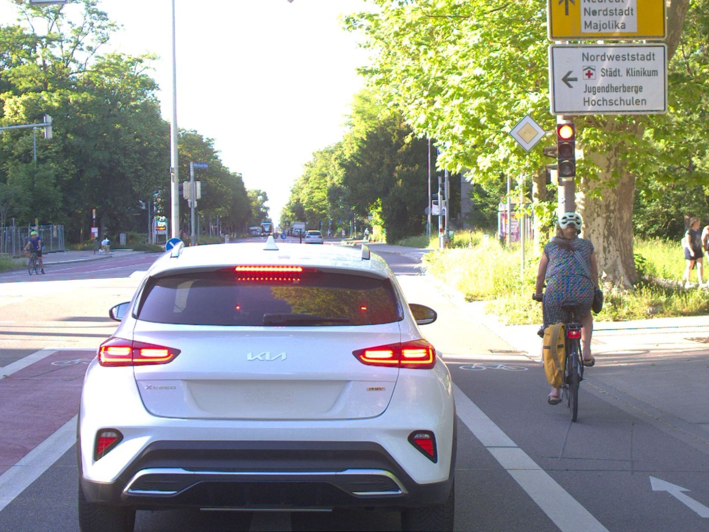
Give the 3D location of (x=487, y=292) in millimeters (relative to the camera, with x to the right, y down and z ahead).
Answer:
(2914, 574, 33299)

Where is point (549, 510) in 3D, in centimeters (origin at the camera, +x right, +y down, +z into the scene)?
(111, 139, 869)

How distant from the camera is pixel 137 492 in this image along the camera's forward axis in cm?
677

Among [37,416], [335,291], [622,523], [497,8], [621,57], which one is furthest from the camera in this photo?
[497,8]

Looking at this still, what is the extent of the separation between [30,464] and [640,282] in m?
17.6

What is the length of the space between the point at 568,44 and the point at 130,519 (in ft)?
62.0

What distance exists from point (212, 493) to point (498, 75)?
1892 cm

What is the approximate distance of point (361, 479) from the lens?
6713 millimetres

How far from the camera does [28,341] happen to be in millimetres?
21126

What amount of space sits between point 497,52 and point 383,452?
2118 centimetres

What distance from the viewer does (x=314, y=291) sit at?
7.02 metres

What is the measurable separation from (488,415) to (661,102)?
36.4ft

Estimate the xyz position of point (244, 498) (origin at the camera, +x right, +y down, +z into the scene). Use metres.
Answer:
(-0.49, 1.02, 6.68)

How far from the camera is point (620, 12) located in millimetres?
22852

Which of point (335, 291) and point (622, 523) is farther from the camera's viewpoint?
point (622, 523)

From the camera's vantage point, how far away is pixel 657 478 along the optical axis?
390 inches

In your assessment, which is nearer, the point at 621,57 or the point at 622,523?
the point at 622,523

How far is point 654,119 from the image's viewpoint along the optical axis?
86.5 ft

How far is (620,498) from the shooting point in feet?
30.0

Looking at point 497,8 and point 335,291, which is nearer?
point 335,291

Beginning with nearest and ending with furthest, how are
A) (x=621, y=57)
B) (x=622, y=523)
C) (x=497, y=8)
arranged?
(x=622, y=523), (x=621, y=57), (x=497, y=8)

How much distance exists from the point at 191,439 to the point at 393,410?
35.8 inches

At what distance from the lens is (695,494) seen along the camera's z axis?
30.7 feet
